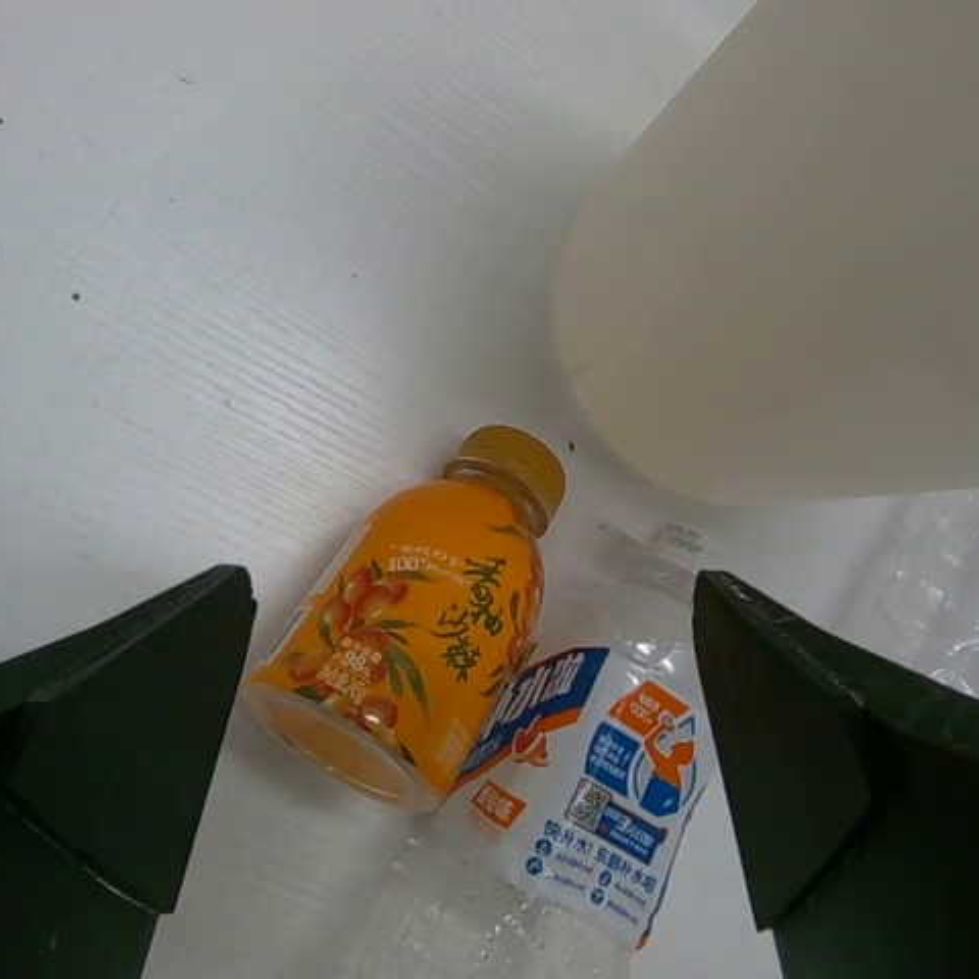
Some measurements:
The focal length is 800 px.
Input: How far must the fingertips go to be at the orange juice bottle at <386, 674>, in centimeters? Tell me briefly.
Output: The orange juice bottle at <386, 674> is located 6.3 centimeters from the end effector's fingertips.
